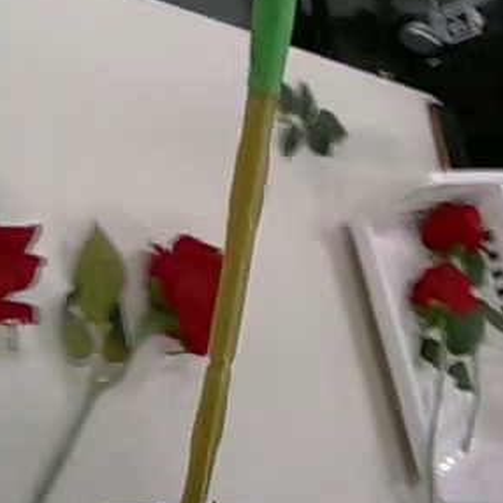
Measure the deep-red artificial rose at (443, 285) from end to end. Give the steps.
Actual size ~ 6.9 cm
Opposite edges: (417, 281), (474, 291)
Size in the image = sqrt((474 - 417)**2 + (291 - 281)**2) = 58 px
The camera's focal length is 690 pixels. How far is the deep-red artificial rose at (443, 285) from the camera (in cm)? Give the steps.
Depth = focal length * actual size / size in the image = 690 * 6.9 / 58 = 82.1 cm
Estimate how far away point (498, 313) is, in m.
0.887
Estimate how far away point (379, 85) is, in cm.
100.8
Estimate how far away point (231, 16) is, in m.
2.181
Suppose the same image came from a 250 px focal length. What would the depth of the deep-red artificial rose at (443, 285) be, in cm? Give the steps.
Depth = focal length * actual size / size in the image = 250 * 6.9 / 58 = 29.7 cm
